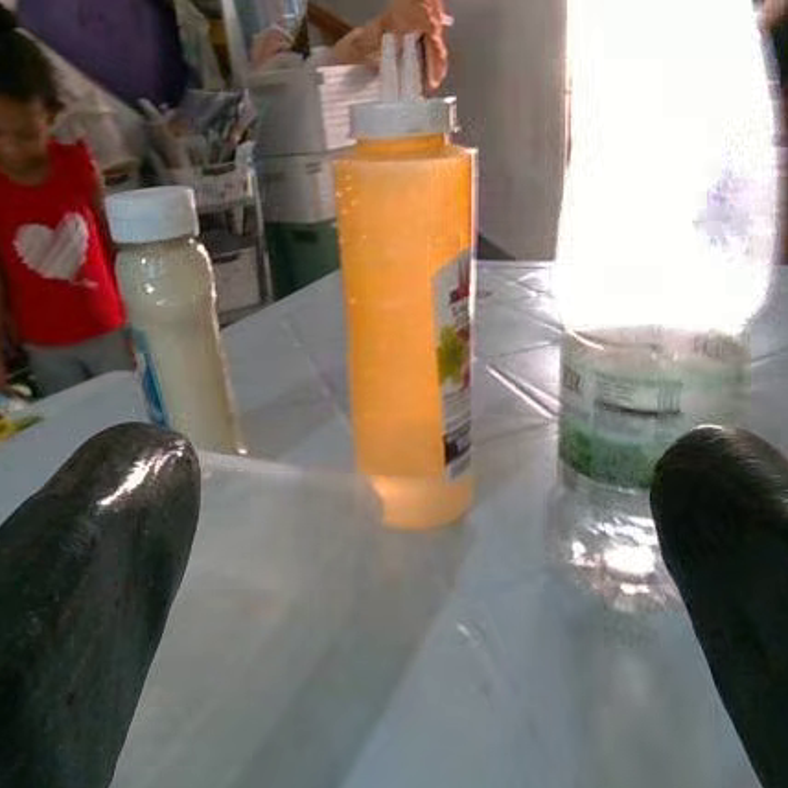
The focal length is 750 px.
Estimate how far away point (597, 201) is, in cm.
20.7
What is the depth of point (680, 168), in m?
0.190
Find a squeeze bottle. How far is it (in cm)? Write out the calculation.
Pixel: (405, 304)
Edge pixels: (343, 278), (472, 278)
Apparent span = 472 - 343 = 129 px
True span: about 4.8 cm
Distance from the camera = focal length * true span / apparent span = 750 * 4.8 / 129 = 27.9 cm
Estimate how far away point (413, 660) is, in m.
0.244
